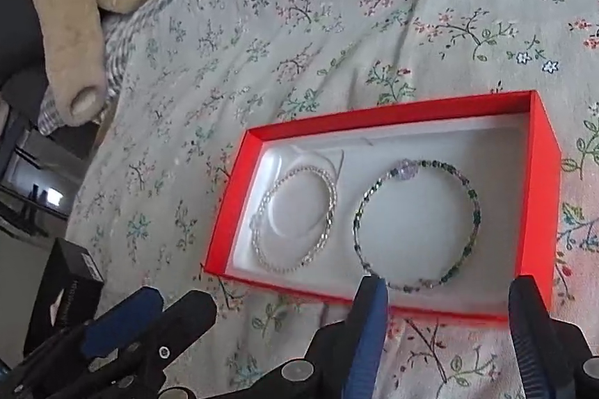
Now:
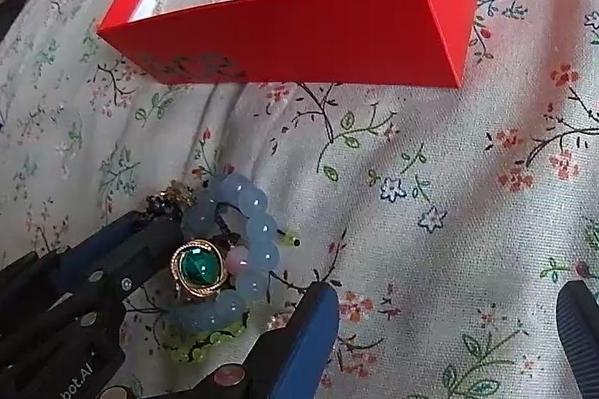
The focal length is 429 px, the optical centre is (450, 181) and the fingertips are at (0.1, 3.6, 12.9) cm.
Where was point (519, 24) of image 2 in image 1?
[595, 259]
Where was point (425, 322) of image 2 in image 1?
out of view
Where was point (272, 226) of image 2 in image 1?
out of view
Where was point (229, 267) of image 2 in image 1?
out of view
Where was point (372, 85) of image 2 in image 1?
[473, 327]
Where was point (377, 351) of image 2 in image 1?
out of view
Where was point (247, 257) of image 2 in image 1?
out of view
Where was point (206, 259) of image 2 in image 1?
out of view
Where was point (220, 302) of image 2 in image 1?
out of view
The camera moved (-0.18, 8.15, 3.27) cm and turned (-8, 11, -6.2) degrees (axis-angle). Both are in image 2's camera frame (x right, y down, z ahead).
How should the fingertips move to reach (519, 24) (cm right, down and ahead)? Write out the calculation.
In image 1: (595, 259)
Lens distortion: too large to triangulate
Depth ≈ 17.4 cm
Right of the camera ≈ 3.0 cm
Down from the camera ≈ -6.8 cm
Offset = (right, down, depth) - fingertips = (3.0, -6.8, 17.4) - (0.1, 3.6, 12.9) = (2.9, -10.4, 4.5) cm
Between the fingers? no
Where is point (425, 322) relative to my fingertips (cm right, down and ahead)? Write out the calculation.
In image 1: out of view, so can't triangulate
Depth ≈ 13.6 cm
Right of the camera ≈ -0.8 cm
Down from the camera ≈ 4.7 cm
Offset = (right, down, depth) - fingertips = (-0.8, 4.7, 13.6) - (0.1, 3.6, 12.9) = (-0.9, 1.1, 0.7) cm
Between the fingers? maybe
